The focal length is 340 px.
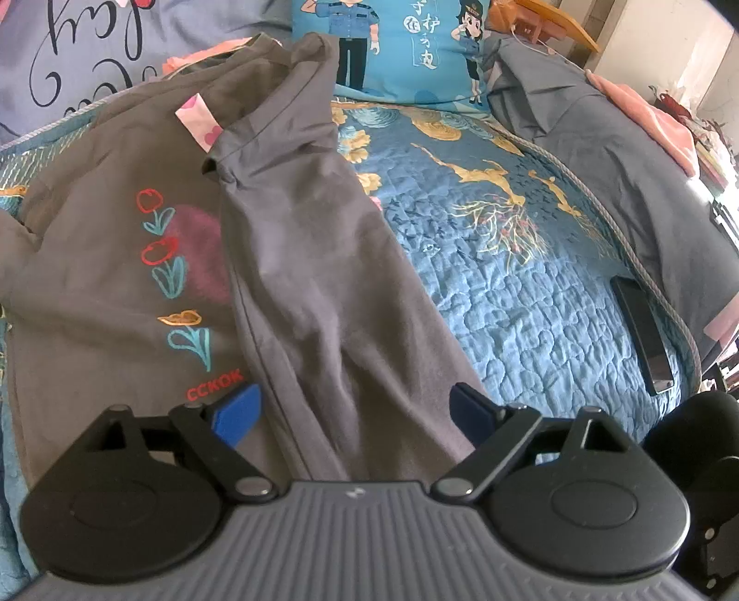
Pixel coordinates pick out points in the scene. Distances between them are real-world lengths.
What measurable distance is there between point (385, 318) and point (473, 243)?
0.480 ft

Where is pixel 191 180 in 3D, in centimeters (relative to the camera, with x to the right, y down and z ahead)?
(-14.8, -10.8, 27.6)

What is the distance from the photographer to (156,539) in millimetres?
39

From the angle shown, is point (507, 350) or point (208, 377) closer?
point (208, 377)

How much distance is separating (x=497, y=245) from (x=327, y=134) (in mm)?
198

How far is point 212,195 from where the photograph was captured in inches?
10.88

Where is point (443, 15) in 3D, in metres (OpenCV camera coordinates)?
(0.156, -0.499, 0.435)

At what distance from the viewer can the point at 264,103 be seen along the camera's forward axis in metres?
0.24

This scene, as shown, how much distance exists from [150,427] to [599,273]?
463 mm

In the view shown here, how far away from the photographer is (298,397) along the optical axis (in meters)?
0.19

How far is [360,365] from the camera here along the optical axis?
0.21 meters

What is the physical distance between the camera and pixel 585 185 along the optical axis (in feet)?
1.55

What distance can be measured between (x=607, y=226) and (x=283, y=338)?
0.54 meters

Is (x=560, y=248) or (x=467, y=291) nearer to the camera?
(x=467, y=291)

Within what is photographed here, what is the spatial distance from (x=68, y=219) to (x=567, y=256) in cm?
53.5

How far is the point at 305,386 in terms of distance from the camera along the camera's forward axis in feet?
0.65

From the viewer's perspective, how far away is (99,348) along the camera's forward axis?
0.624ft

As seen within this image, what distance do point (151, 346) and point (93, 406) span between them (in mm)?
61

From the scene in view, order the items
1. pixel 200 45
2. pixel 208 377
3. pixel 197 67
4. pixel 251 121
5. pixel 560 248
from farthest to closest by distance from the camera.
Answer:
pixel 200 45 > pixel 560 248 > pixel 197 67 > pixel 251 121 > pixel 208 377

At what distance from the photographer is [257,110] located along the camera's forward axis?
23.5 cm

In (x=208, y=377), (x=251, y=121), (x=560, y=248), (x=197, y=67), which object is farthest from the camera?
(x=560, y=248)

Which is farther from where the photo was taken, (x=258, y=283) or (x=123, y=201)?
(x=123, y=201)

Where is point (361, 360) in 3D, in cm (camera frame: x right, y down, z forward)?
(0.4, 3.8, 21.4)
